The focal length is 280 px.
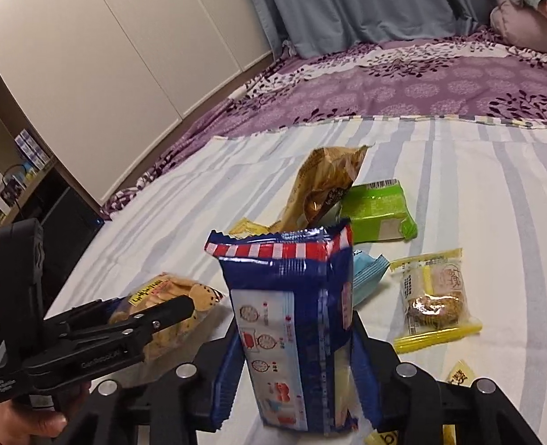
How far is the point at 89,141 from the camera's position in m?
0.68

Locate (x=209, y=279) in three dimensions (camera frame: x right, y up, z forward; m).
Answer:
(-0.068, -0.058, 0.278)

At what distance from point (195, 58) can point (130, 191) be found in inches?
24.44

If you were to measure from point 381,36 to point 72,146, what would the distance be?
1347mm

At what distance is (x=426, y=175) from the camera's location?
26.1 cm

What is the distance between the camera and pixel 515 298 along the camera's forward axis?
0.12 meters

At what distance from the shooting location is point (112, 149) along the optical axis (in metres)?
0.75

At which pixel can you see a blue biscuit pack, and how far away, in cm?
(297,329), 9.0 cm

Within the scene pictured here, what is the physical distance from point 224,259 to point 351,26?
1448mm

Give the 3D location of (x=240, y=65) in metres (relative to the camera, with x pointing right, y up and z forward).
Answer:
(-0.171, 0.752, 1.159)

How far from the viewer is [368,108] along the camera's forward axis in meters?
0.59

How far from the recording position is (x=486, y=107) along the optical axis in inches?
16.66

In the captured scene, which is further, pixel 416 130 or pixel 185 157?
pixel 185 157

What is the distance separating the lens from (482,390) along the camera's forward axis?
5.1 centimetres

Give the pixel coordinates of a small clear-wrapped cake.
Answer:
[433, 297]

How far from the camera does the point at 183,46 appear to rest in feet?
2.93

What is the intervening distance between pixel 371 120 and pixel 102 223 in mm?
767

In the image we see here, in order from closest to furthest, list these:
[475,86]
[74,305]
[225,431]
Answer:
[225,431] < [74,305] < [475,86]

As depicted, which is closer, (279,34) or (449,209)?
(449,209)
